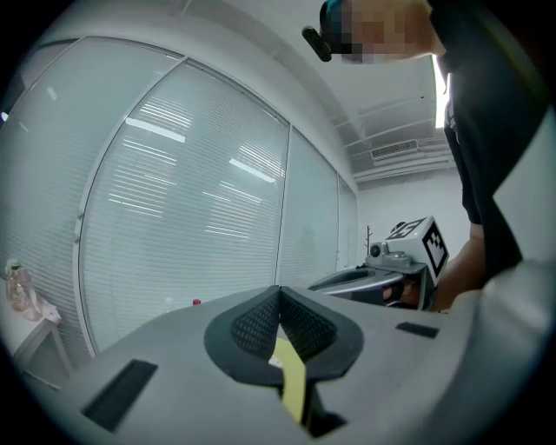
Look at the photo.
> How far from the surface at (170, 148) is the surface at (357, 198)? (in centimeters) Roughly is fine.
The distance is about 307 cm.
> The surface at (221, 283) is how far from the camera? (in centimeters) Roughly is fine.
Its depth is about 65 cm.
> The surface at (377, 197) and the surface at (307, 324): which is further from the camera?
The surface at (377, 197) sits farther back.
> Find the depth of the surface at (357, 198). (in centimeters) Roughly is fine.
Approximately 256 cm.
> From where the camera stands, is the surface at (382, 202) or the surface at (174, 162) closer?
The surface at (174, 162), by the look of it.
> Estimate depth: the surface at (170, 148). (in centimeters) Roughly is fine.
That's 50 cm.
